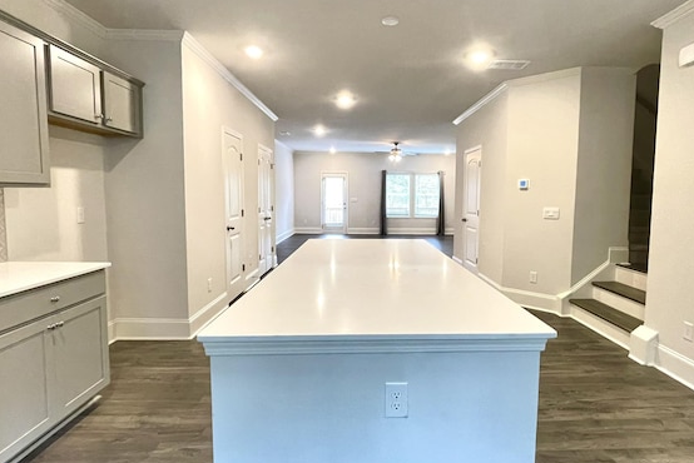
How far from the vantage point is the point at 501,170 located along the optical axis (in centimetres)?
463

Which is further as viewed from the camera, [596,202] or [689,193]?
[596,202]

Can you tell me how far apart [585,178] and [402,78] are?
2.23 m

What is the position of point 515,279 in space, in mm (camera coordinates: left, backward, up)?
(-2035, -4569, -579)

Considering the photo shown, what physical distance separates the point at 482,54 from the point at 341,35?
139 centimetres

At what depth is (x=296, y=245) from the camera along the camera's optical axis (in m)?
9.16

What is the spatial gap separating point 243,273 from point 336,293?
3.66m

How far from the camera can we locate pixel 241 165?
184 inches

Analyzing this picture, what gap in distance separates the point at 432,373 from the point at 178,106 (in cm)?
298

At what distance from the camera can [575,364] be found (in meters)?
3.02

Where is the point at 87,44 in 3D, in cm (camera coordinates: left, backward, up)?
(204, -285, 147)

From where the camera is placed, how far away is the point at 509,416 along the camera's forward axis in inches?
47.0

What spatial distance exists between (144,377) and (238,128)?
3.00m

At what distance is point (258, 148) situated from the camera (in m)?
5.49

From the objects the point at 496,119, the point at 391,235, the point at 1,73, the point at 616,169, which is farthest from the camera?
the point at 391,235

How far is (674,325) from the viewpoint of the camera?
2.84m

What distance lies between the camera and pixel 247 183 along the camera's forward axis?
16.4ft

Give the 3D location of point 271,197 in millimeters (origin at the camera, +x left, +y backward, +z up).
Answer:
(1337, -6495, 611)

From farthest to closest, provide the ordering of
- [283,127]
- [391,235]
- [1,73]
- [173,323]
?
[391,235] > [283,127] > [173,323] > [1,73]

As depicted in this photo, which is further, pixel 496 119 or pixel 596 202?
pixel 496 119

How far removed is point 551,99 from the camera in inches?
162

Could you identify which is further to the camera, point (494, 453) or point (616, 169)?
point (616, 169)

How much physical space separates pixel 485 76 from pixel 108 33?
370cm
